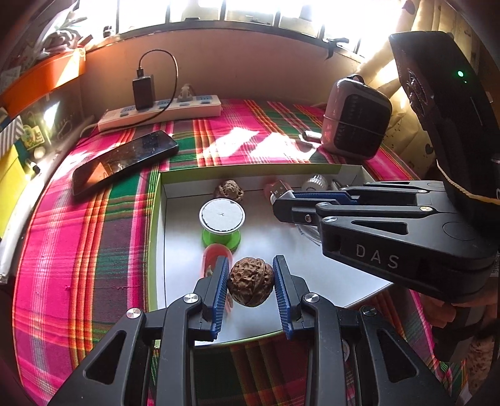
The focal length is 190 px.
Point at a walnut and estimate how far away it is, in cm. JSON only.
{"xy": [250, 282], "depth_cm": 10.1}
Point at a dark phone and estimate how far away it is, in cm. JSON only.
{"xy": [124, 160], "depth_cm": 20.6}
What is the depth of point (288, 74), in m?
0.421
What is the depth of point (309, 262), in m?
0.159
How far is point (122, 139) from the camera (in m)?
0.264
